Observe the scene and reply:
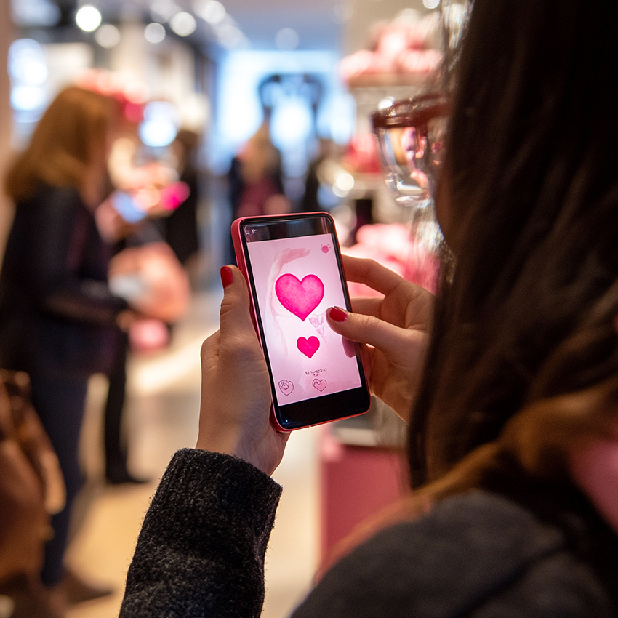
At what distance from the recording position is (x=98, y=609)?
77.4 inches

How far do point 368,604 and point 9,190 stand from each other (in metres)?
1.81

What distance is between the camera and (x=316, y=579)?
53 cm

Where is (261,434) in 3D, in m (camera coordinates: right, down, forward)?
(-0.05, 0.13, 0.66)

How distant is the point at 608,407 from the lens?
34cm

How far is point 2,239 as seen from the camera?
247 centimetres

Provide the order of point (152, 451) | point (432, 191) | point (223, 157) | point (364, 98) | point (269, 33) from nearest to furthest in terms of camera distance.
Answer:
point (432, 191) → point (364, 98) → point (152, 451) → point (269, 33) → point (223, 157)

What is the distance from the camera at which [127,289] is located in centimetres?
227

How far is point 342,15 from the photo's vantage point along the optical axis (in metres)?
7.30

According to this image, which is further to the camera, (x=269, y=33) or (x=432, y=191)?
(x=269, y=33)

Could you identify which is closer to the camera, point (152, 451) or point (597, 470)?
point (597, 470)

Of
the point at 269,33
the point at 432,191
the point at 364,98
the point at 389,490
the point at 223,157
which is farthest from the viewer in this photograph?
the point at 223,157

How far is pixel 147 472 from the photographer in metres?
2.89

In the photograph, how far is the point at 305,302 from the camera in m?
0.75

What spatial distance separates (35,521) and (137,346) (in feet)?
10.7

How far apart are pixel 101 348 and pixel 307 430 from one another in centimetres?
178

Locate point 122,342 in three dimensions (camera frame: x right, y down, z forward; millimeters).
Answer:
(-793, 144, 2725)

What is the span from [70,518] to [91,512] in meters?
0.58

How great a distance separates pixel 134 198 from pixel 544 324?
257cm

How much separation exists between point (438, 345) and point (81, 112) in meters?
1.75

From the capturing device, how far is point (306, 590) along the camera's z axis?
2.05m

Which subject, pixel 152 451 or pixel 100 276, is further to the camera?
pixel 152 451

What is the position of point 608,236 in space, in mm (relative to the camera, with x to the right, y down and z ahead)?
(173, -42, 371)
